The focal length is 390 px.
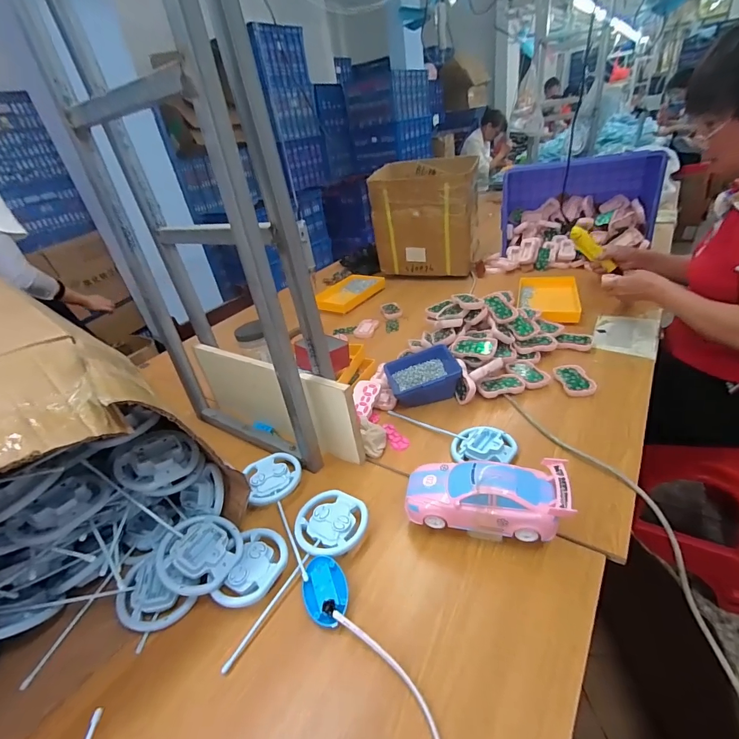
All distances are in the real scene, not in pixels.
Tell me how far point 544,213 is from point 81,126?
4.113ft

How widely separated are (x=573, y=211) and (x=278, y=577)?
1.333 m

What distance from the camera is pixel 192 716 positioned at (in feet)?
1.318

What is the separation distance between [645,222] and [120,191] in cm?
134.8

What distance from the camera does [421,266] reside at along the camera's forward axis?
1.313 m

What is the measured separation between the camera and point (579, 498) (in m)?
0.560

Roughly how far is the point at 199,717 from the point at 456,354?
2.147 feet

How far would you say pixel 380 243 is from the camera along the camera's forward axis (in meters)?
1.309

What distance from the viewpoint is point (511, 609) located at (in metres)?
0.448

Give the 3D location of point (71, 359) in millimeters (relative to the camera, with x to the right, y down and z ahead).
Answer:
(-322, -11, 419)

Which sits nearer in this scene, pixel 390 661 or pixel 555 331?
pixel 390 661

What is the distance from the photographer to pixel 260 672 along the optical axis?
1.390 feet

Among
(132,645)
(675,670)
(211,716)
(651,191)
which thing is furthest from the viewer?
(651,191)

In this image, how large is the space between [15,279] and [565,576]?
1375 millimetres

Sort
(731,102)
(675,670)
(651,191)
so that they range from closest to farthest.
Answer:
(731,102)
(675,670)
(651,191)

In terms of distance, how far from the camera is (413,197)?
1.175m

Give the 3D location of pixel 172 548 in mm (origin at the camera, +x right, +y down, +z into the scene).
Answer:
(-246, 224, 486)

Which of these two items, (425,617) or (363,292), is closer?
(425,617)

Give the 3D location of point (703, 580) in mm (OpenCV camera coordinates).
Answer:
(804, 509, 936)

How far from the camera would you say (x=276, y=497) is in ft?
1.997

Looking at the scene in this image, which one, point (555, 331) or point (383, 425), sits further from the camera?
point (555, 331)

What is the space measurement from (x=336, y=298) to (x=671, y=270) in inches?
34.96

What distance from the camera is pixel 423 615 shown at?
1.499 feet
